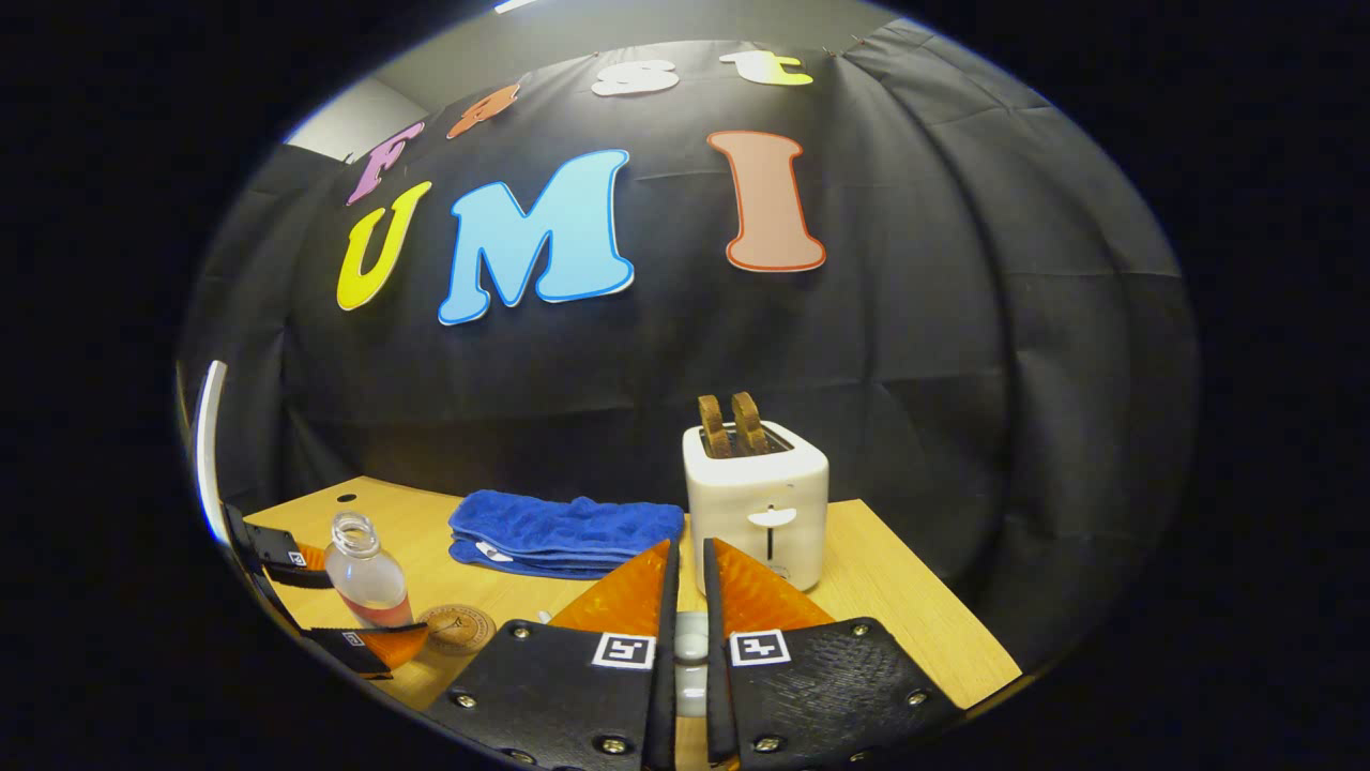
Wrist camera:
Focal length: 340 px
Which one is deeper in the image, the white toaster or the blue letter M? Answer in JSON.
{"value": "blue letter M"}
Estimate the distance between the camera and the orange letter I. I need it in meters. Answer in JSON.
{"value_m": 0.452}
